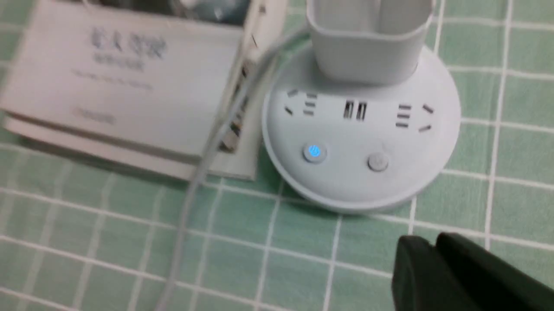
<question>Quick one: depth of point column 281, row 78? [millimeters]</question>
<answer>It's roughly 286 mm from the lens.</answer>
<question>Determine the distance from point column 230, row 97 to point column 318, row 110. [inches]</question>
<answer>Just about 3 in.</answer>
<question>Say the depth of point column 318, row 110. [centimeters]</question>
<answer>Point column 318, row 110 sits about 27 cm away.</answer>
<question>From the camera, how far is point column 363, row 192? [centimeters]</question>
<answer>That's 26 cm.</answer>
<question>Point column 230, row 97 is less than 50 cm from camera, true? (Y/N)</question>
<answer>Y</answer>
